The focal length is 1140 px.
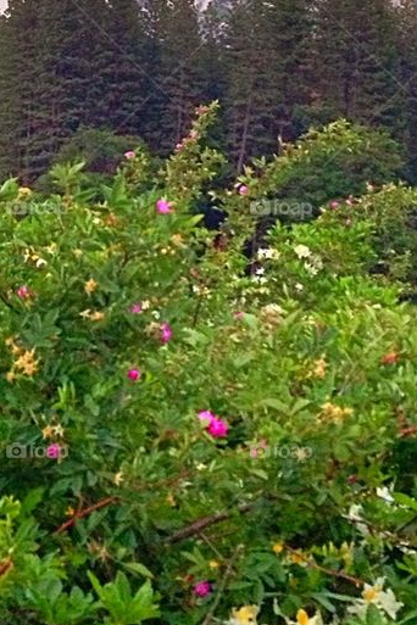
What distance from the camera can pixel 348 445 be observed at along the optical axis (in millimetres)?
2242

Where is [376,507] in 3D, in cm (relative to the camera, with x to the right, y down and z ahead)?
(32, 36, 226)

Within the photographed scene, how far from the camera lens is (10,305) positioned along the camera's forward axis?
245 centimetres

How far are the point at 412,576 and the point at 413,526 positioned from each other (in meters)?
0.16

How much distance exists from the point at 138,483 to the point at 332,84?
4304 centimetres

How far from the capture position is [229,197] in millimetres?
6460

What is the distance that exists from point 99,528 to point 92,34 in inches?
1689

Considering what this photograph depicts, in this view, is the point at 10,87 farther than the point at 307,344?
Yes

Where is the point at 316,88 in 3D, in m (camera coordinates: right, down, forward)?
(4.21, -8.69, 43.81)

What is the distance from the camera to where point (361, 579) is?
2.13m

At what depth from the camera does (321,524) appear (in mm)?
2372

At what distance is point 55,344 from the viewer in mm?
2391

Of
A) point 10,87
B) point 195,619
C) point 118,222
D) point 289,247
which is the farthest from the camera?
point 10,87

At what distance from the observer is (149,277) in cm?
251

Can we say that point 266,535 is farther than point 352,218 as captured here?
No

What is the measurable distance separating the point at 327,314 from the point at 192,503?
188 cm

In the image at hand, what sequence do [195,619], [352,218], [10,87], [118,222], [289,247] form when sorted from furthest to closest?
[10,87] → [352,218] → [289,247] → [118,222] → [195,619]

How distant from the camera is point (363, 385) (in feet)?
8.47

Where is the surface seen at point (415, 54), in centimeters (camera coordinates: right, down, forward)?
(851, -1056, 4608)

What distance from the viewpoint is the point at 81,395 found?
92.2 inches

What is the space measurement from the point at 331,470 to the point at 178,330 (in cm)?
59

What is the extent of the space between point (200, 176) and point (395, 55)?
1597 inches

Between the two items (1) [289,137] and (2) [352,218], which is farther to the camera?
(1) [289,137]
